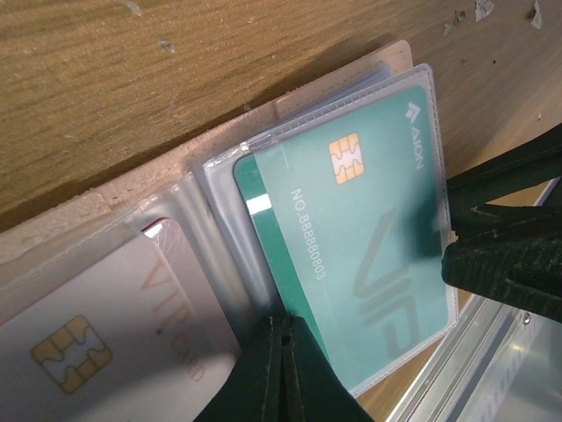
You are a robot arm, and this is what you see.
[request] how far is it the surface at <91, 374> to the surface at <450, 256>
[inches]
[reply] 3.5 inches
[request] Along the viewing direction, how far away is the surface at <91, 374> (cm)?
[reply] That's 6.4 centimeters.
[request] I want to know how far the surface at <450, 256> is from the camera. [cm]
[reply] 9.3 centimeters from the camera.
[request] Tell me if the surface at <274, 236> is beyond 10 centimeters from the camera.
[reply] no
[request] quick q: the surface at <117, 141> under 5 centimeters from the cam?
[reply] no
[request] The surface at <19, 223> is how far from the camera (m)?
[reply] Roughly 0.058 meters from the viewpoint.
